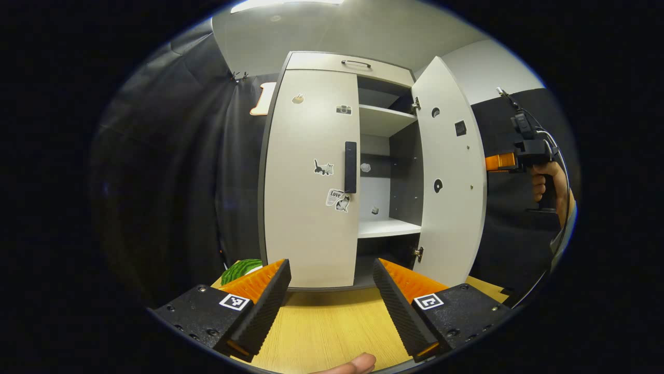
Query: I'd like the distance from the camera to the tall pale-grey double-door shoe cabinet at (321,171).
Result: Along the camera's viewing axis, the tall pale-grey double-door shoe cabinet at (321,171) is 41.4 cm out.
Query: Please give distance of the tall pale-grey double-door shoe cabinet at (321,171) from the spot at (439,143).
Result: The tall pale-grey double-door shoe cabinet at (321,171) and the spot at (439,143) are 35.0 cm apart.
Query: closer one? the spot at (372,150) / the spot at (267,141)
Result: Depth-wise, of the spot at (372,150) and the spot at (267,141), the nearer is the spot at (267,141).
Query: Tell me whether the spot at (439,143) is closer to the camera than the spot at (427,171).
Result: Yes.
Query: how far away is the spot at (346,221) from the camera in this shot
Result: The spot at (346,221) sits 42.6 cm from the camera.
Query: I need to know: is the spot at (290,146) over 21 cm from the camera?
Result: Yes.
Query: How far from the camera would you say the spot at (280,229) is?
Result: From the viewpoint of this photo, the spot at (280,229) is 40.0 cm away.
